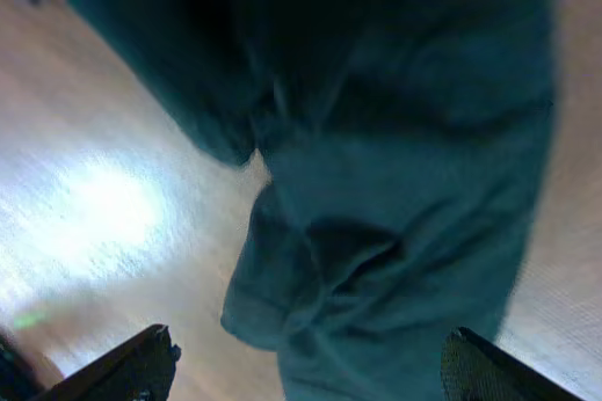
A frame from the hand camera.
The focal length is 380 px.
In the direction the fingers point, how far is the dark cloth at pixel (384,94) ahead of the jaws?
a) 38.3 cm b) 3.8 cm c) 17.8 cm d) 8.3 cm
c
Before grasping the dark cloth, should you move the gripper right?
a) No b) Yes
b
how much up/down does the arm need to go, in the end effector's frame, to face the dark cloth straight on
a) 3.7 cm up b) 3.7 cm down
a
